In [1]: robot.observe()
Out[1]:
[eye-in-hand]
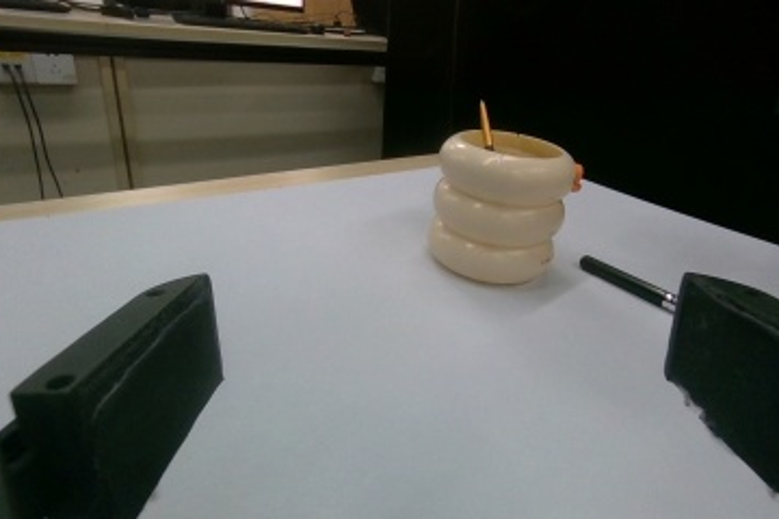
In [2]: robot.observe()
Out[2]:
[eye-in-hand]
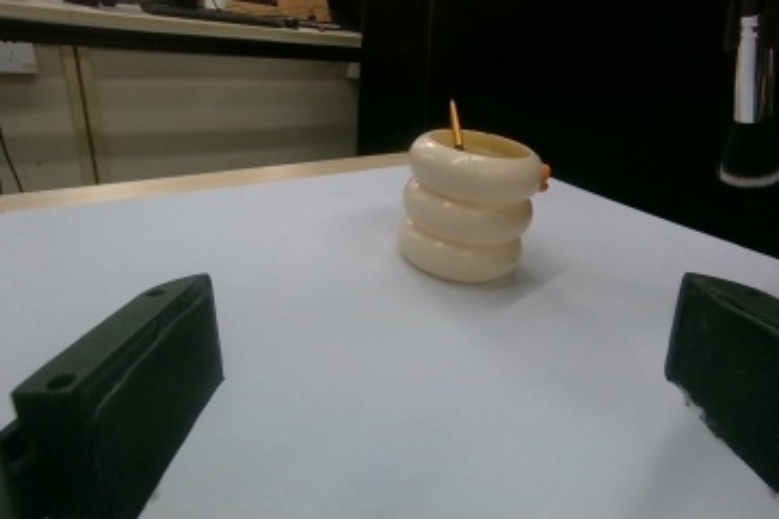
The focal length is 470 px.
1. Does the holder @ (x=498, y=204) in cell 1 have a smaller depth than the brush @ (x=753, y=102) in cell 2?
No.
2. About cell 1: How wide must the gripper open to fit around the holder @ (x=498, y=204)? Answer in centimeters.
9.7
